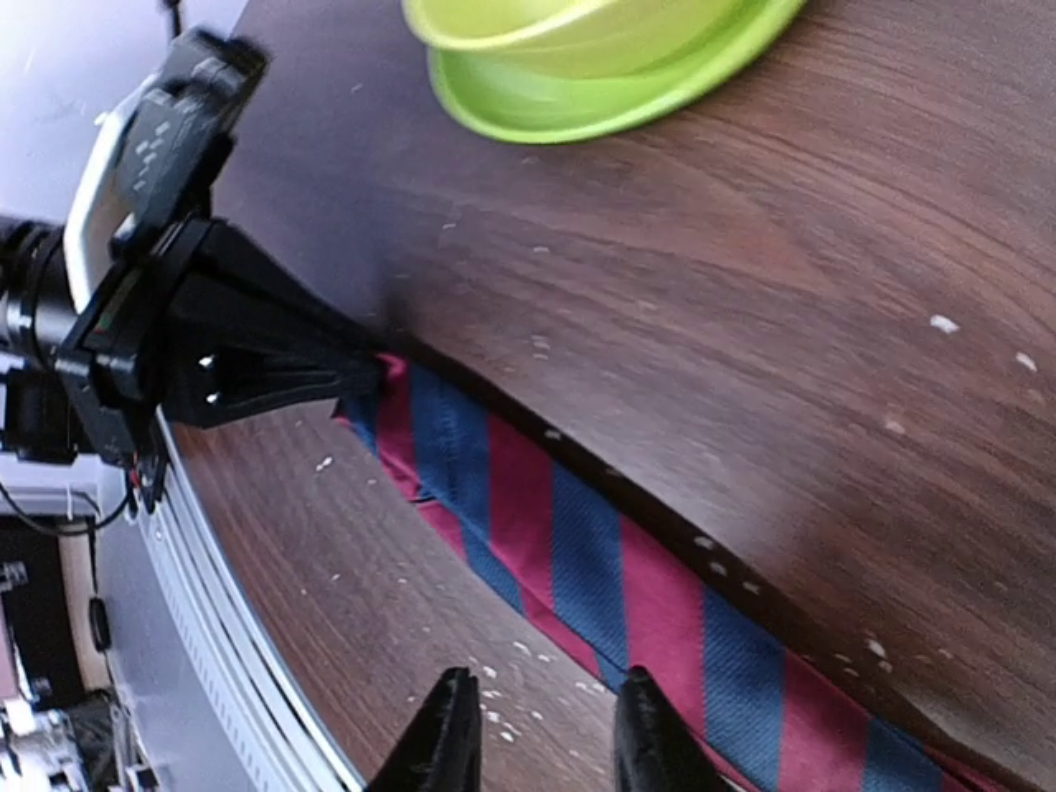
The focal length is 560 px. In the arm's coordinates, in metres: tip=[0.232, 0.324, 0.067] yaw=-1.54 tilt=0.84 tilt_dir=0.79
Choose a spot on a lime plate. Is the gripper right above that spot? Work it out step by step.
Lime plate: pixel (507, 103)
Where the gripper would land: (661, 631)
Gap right in the picture ≈ -0.040 m
Gap up in the picture ≈ 0.162 m
Picture right, in the arm's axes = (cos(yaw), sin(yaw)) = (cos(-1.54), sin(-1.54)) = (0.031, -1.000)
Picture up, in the arm's axes = (-sin(yaw), cos(yaw)) = (1.000, 0.031)
Move = gap right · picture right + gap up · picture up = -0.040 · (0.031, -1.000) + 0.162 · (1.000, 0.031) = (0.161, 0.045) m
New position = tip + move = (0.232, 0.324) + (0.161, 0.045) = (0.393, 0.369) m
Distance to move = √(0.161² + 0.045²) = 0.167 m
Lined up (within 0.02 m)? 0.167 ≥ 0.02, so no
